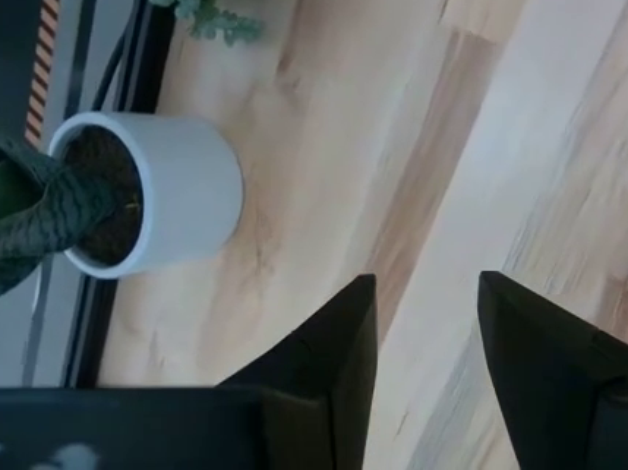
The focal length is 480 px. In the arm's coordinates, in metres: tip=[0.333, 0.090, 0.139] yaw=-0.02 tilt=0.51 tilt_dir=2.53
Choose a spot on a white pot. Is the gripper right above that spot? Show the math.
White pot: pixel (151, 196)
Where the gripper would land: (525, 228)
Error right in the picture: about -0.187 m
Error up in the picture: about 0.015 m
Picture right, in the arm's axes = (cos(yaw), sin(yaw)) = (cos(-0.02), sin(-0.02)) = (1.000, -0.020)
Picture up, in the arm's axes = (-sin(yaw), cos(yaw)) = (0.020, 1.000)
Move = error right * picture right + error up * picture up = -0.187 * (1.000, -0.020) + 0.015 * (0.020, 1.000) = (-0.187, 0.019) m
Target = tip + move = (0.333, 0.090) + (-0.187, 0.019) = (0.146, 0.109) m
Distance to move = sqrt((-0.187)^2 + 0.019^2) = 0.188 m
Lined up (within 0.02 m)? 0.188 >= 0.02, so no
